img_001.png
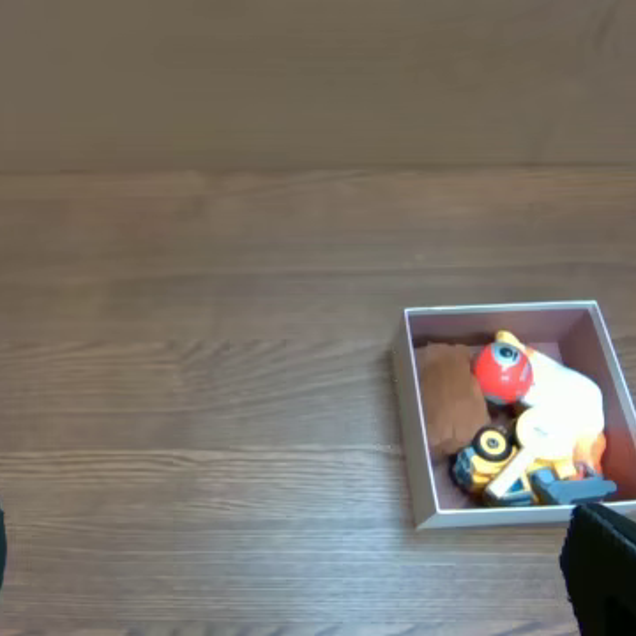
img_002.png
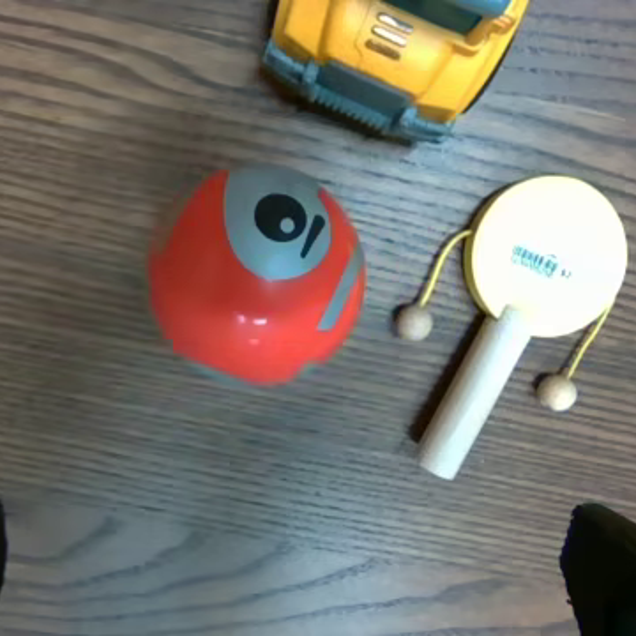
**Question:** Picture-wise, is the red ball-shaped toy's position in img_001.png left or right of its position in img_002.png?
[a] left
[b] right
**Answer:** b

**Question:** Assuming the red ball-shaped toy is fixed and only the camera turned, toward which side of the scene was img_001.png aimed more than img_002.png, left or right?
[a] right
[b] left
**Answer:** b

